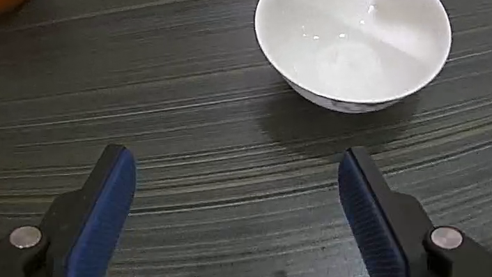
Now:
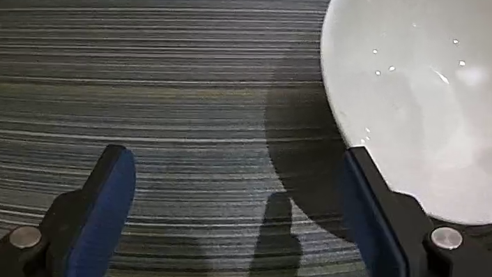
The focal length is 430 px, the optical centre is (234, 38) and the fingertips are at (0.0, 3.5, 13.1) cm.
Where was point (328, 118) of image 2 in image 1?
[292, 89]
